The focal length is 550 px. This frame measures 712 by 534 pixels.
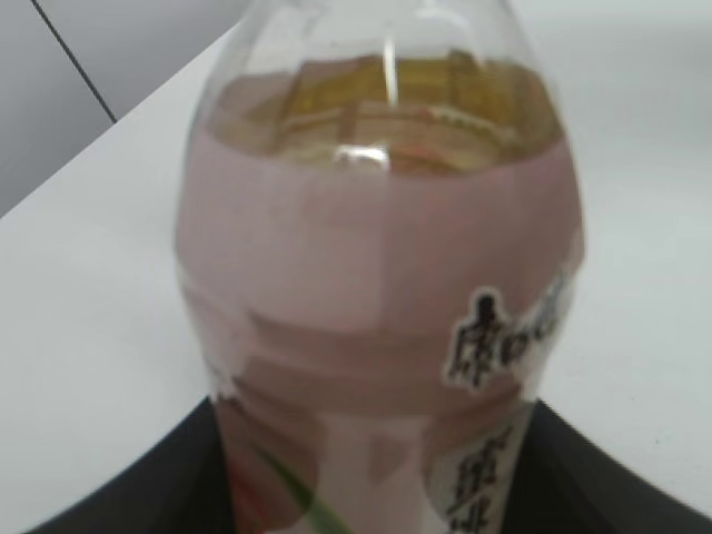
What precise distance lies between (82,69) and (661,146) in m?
0.509

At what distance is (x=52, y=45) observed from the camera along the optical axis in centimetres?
51.0

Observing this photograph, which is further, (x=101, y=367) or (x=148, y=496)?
(x=101, y=367)

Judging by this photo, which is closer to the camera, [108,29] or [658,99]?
[658,99]

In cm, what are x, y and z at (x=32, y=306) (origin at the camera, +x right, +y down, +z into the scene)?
(-18.6, 3.3, 31.8)

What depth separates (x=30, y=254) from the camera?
35.2 centimetres

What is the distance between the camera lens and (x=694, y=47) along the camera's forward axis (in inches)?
13.70

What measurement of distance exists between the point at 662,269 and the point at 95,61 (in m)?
0.534

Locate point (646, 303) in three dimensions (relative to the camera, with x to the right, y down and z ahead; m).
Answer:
(0.126, 0.024, 0.240)

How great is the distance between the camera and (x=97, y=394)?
267mm

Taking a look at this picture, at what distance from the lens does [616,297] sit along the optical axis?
24.5cm

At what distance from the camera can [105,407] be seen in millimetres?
260

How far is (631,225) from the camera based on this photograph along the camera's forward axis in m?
0.269

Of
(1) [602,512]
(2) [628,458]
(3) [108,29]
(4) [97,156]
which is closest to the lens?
(1) [602,512]

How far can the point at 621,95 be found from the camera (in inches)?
13.14

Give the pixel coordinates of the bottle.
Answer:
[378,279]

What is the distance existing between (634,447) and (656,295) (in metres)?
0.073

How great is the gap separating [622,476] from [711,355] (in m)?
0.173
